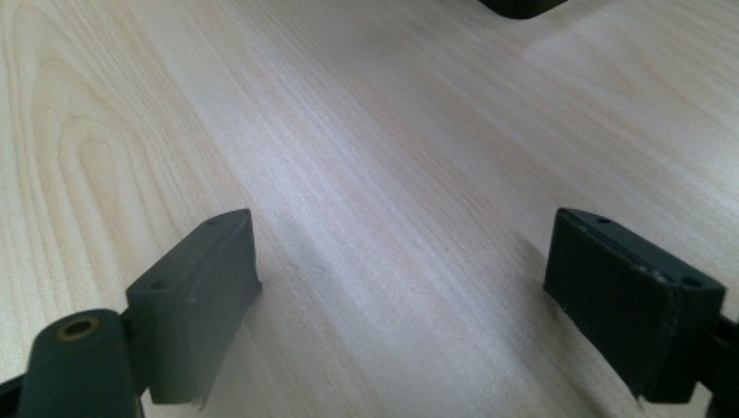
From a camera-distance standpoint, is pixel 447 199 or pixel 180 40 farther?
pixel 180 40

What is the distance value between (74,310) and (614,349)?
127 mm

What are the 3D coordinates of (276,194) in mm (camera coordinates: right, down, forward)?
(-29, -4, 117)

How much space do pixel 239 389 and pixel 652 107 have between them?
0.519 ft

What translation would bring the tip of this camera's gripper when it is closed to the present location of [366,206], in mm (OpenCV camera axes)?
(-9, -7, 2)

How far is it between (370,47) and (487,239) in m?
0.09

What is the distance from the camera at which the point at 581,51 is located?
14.6 cm

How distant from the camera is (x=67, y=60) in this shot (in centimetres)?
14.8

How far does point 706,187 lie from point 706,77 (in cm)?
5.1

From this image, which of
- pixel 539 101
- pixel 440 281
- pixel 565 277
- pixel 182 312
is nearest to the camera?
pixel 182 312

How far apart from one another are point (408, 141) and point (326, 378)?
0.08 meters

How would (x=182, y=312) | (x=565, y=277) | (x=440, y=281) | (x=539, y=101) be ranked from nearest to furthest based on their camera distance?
1. (x=182, y=312)
2. (x=565, y=277)
3. (x=440, y=281)
4. (x=539, y=101)

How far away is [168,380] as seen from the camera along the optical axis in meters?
0.06

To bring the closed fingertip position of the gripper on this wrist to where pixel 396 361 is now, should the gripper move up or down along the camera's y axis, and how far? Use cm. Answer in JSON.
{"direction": "down", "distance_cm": 3.1}

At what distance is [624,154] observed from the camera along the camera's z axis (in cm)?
12.2

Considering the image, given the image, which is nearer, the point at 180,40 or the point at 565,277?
the point at 565,277

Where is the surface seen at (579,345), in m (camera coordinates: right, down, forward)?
(0.053, 0.034, 0.094)

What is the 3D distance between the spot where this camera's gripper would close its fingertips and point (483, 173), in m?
0.03

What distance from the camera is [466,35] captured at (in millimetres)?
151

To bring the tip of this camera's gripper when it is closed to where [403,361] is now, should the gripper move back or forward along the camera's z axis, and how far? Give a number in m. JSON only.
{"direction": "back", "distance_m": 0.019}

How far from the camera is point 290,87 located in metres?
0.14

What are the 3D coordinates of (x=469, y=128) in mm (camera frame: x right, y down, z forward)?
(34, -27, 128)

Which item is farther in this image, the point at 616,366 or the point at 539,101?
the point at 539,101

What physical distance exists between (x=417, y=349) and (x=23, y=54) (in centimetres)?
18.6

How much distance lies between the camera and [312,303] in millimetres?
100

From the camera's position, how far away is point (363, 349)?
9.5cm

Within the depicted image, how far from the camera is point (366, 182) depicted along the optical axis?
0.12 m
